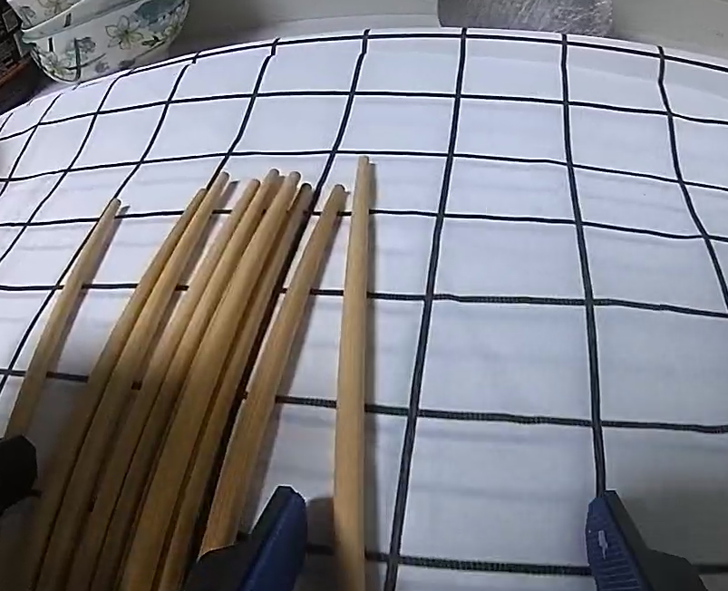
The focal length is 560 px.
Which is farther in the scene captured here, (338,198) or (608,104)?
(608,104)

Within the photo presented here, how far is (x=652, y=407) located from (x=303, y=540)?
0.306 ft

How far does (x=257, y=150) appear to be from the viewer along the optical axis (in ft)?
0.767

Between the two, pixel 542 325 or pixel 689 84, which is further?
pixel 689 84

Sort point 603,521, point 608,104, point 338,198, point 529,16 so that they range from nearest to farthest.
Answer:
point 603,521 → point 338,198 → point 608,104 → point 529,16

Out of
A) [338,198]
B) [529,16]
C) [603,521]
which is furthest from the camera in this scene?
[529,16]

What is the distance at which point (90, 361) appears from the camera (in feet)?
0.537

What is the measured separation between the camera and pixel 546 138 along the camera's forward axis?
0.217m

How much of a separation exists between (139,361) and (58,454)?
3.7cm

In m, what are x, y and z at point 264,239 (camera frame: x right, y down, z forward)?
(-0.034, -0.019, 0.187)

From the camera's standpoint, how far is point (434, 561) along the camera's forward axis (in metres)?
0.111

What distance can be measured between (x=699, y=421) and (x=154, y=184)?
0.727 ft

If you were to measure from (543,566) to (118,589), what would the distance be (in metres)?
0.099

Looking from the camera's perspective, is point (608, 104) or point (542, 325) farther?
point (608, 104)

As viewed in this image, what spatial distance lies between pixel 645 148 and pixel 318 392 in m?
0.168

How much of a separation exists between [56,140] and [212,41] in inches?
5.58

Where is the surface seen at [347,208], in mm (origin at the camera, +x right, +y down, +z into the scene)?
(-6, -31, 199)

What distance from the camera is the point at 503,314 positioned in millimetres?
156

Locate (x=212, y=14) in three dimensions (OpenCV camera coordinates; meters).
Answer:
(-0.117, -0.209, 0.366)

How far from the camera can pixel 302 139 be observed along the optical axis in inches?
9.22

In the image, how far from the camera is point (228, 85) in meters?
0.258

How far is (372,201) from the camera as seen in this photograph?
0.653ft

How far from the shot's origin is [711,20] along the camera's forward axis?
0.304 meters
